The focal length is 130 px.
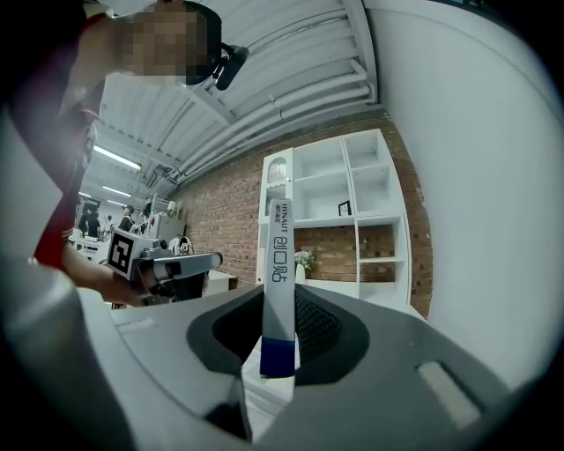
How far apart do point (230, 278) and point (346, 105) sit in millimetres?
2389

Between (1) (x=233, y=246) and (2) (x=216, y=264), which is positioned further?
(1) (x=233, y=246)

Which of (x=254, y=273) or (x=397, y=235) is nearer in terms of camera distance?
(x=397, y=235)

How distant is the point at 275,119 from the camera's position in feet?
4.39

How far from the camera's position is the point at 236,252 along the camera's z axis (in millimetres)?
1546

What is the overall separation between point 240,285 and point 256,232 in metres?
0.65

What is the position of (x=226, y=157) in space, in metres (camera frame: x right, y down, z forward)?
(-0.964, -1.126, 2.093)

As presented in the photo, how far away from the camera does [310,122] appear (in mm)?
1423

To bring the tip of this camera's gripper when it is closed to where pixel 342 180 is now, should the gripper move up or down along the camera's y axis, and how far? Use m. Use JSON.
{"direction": "up", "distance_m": 0.366}

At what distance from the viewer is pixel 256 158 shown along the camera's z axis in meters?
1.75

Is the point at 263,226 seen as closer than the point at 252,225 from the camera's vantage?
Yes

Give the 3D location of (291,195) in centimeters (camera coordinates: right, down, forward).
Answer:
(6.5, -18.8, 95.5)

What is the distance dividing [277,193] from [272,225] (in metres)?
0.94

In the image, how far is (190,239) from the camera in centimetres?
219.6

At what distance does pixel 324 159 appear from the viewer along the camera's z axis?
45.39 inches

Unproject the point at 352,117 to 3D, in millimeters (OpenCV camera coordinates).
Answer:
(789, -1180, 1177)

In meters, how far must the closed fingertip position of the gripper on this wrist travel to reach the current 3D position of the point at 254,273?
1.38

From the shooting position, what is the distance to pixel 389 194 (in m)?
0.77

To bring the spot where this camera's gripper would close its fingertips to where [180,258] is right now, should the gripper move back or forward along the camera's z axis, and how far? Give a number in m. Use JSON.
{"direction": "forward", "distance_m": 0.059}

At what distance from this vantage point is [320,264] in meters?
1.05

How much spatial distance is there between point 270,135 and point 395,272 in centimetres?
203.7

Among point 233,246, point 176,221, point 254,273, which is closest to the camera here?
point 254,273

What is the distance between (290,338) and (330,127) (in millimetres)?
1762

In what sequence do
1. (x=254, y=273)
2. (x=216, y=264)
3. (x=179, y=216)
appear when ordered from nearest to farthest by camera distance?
(x=216, y=264) < (x=254, y=273) < (x=179, y=216)

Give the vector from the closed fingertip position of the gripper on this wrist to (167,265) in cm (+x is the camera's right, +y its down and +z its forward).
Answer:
(-16.1, 1.1, 4.8)

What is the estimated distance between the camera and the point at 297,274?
38.83 inches

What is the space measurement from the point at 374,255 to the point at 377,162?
753 millimetres
